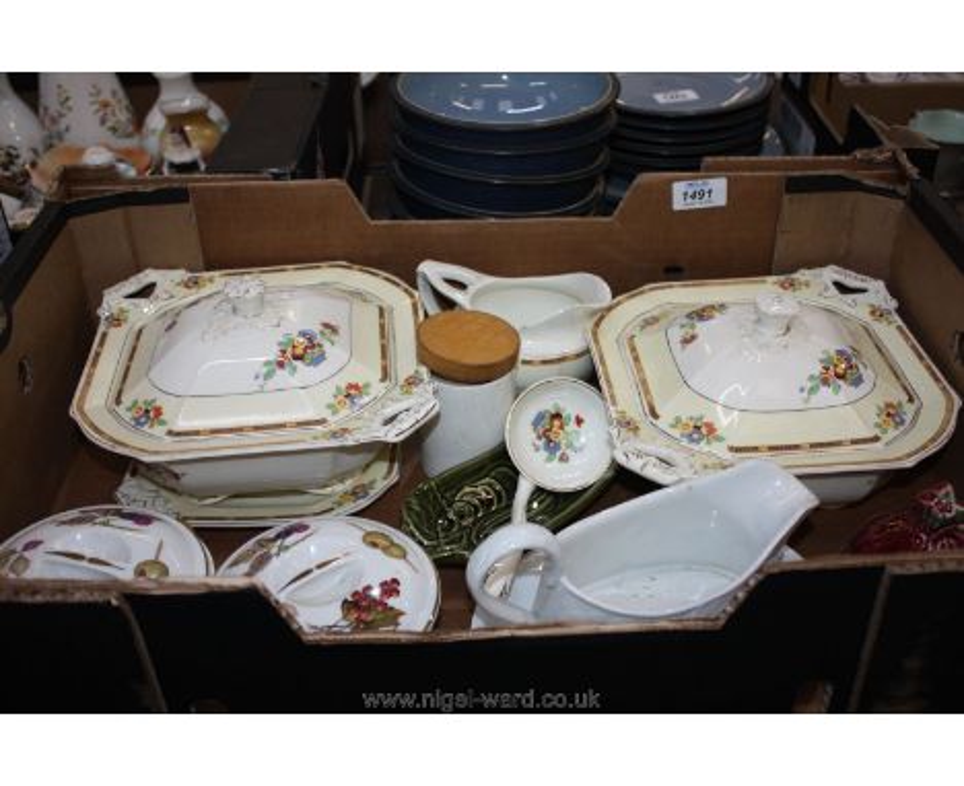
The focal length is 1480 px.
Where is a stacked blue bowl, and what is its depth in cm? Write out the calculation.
Pixel: (501, 145)
Opposite edges: (394, 151), (608, 136)
Span in pixels = √((608 - 394)² + (151 - 136)²) = 215 px
Actual span ≈ 16.6 cm
Depth = focal length × actual span / span in pixels = 1480 × 16.6 / 215 = 114.3 cm
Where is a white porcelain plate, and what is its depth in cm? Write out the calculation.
Pixel: (266, 503)
Opposite edges: (120, 503), (396, 480)
Span in pixels = √((396 - 120)² + (503 - 480)²) = 277 px
Actual span ≈ 19.5 cm
Depth = focal length × actual span / span in pixels = 1480 × 19.5 / 277 = 104.2 cm
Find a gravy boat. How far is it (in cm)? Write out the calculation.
Pixel: (651, 552)
Opposite edges: (474, 597), (816, 503)
Span in pixels = √((816 - 474)² + (597 - 503)²) = 355 px
Actual span ≈ 22.8 cm
Depth = focal length × actual span / span in pixels = 1480 × 22.8 / 355 = 95.1 cm
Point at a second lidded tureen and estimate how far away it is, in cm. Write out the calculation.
Pixel: (256, 375)
Opposite edges: (79, 387), (417, 363)
Span in pixels = √((417 - 79)² + (387 - 363)²) = 339 px
Actual span ≈ 22.9 cm
Depth = focal length × actual span / span in pixels = 1480 × 22.9 / 339 = 100.0 cm
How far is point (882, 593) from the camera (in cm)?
84.2
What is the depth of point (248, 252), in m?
1.155
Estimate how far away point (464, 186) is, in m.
1.147
